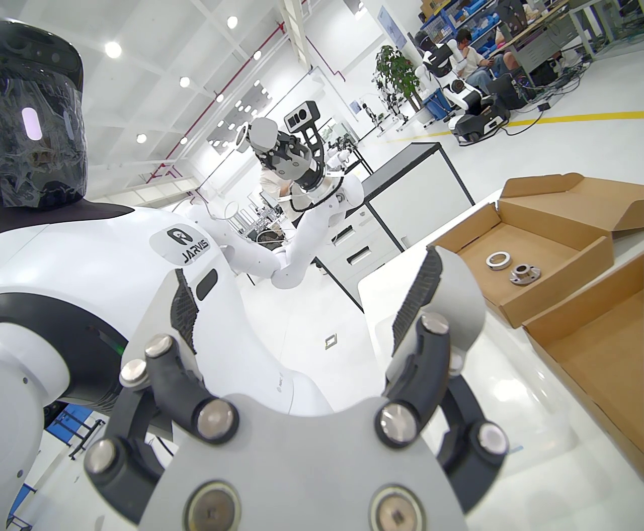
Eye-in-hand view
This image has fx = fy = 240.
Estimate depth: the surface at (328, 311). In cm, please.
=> roughly 249.0 cm
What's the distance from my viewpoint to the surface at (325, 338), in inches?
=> roughly 84.7 in
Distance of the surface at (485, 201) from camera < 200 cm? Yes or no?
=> yes
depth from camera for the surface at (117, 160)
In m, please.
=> roughly 4.685 m
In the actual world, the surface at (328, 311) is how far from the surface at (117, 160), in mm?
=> roughly 5199 mm
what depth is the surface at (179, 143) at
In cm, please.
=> roughly 576.5 cm
